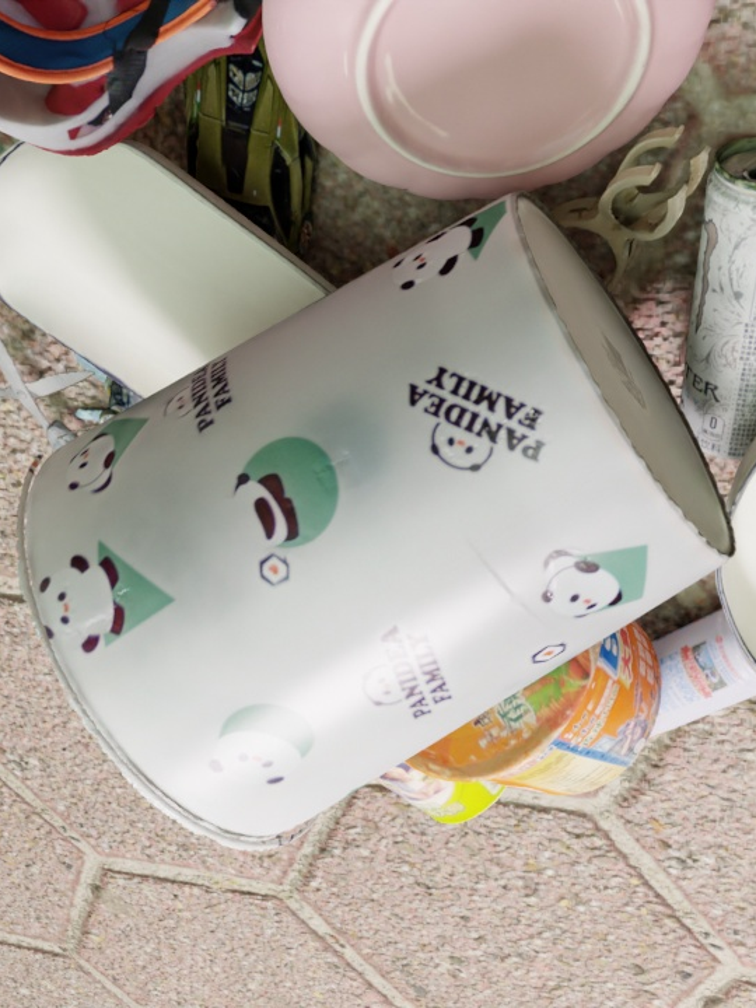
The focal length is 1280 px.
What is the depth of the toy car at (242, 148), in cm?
65.3
